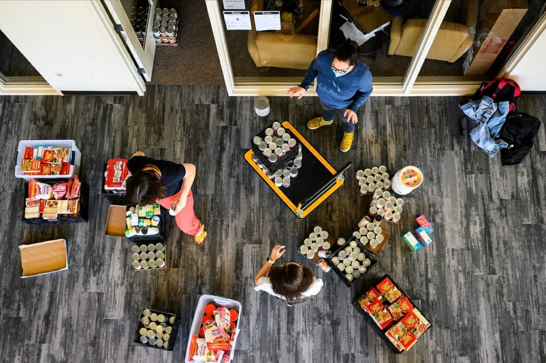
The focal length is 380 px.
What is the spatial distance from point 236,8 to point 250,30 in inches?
11.0

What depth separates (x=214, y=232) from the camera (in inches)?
166

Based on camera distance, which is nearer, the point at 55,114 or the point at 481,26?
the point at 481,26

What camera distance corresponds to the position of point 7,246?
165 inches

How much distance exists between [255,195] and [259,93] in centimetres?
124

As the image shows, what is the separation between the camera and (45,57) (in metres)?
3.98

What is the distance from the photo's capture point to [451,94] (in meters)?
4.48

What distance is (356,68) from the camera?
10.5 feet

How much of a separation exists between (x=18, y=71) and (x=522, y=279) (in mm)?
6165

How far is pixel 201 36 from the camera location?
4.81m

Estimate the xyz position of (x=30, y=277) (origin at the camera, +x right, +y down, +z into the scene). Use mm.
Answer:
(-2626, 1041, 4102)

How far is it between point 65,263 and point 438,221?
4085 millimetres

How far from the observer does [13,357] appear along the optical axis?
3926mm

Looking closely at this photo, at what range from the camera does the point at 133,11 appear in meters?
4.45

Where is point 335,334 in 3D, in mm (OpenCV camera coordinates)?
(641, 1582, 3914)

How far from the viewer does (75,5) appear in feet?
11.0

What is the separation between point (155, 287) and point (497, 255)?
367cm

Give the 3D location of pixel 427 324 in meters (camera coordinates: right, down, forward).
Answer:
(1.51, 1.40, 3.71)

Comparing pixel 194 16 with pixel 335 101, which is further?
pixel 194 16

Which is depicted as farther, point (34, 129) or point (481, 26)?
point (34, 129)

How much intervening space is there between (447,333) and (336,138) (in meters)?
2.38
